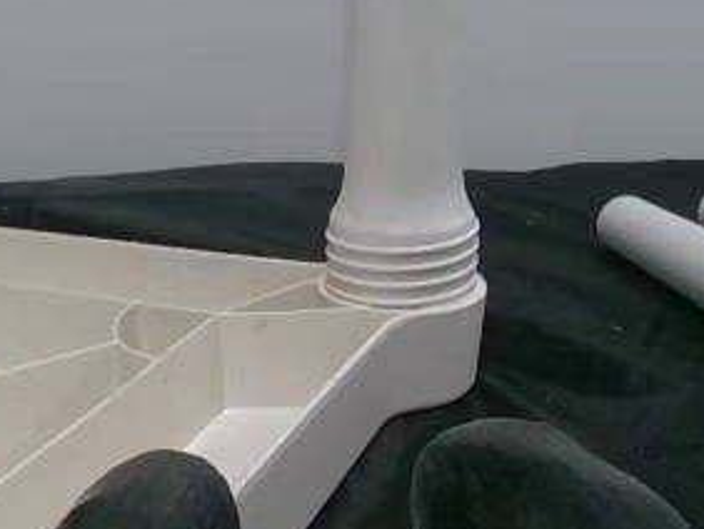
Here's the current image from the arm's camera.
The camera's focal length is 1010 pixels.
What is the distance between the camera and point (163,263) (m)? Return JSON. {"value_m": 0.318}
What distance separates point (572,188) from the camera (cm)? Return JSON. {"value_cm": 52.9}
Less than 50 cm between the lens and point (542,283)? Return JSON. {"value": true}
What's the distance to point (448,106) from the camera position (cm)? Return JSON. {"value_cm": 29.0}
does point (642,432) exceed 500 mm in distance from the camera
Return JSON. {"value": false}
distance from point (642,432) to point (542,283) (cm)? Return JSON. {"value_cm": 12.0}
